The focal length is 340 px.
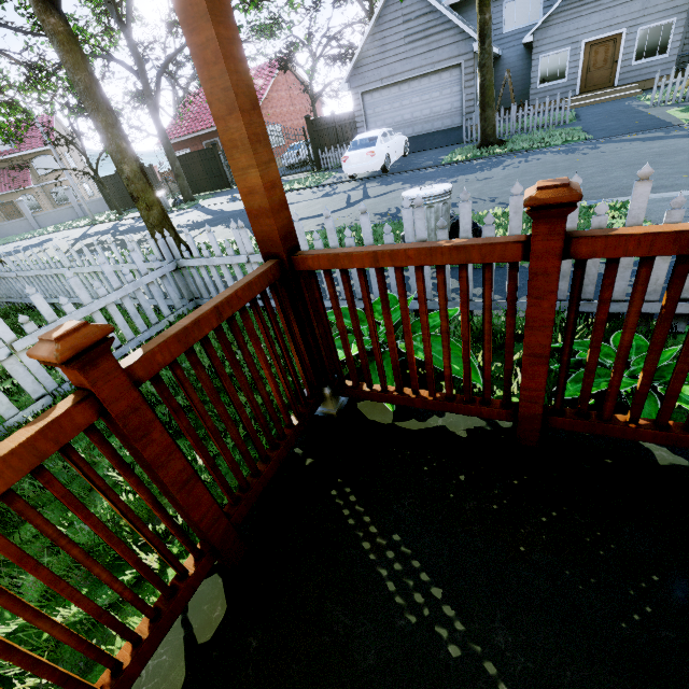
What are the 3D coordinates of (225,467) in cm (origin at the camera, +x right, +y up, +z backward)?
(-81, -84, -233)

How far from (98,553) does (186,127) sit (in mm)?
33310

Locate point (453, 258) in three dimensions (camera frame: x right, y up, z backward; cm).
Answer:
(39, 30, -123)

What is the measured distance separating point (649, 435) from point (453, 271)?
338 centimetres

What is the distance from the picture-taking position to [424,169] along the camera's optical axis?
12.8m

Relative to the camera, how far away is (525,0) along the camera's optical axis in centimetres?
1898

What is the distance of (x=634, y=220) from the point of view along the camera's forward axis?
237 cm

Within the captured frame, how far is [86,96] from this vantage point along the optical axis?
661cm

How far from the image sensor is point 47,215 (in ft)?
98.3

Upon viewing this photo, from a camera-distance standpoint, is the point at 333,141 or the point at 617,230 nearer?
the point at 617,230

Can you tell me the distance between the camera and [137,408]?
0.98 meters

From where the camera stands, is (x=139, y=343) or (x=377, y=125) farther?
(x=377, y=125)

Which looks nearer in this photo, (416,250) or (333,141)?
(416,250)

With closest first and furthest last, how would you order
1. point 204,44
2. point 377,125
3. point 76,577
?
point 204,44 → point 76,577 → point 377,125

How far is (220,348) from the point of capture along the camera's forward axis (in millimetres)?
3877

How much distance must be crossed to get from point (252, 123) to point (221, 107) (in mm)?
114

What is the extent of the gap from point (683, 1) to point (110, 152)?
23.9 m

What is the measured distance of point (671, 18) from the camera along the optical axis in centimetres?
1546

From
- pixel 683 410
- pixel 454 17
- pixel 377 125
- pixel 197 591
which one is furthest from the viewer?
pixel 377 125

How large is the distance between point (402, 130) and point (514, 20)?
32.6 feet

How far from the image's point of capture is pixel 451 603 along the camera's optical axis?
113cm

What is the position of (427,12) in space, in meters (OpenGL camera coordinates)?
(3.63, 14.43, -14.97)

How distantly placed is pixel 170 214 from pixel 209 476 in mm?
19539
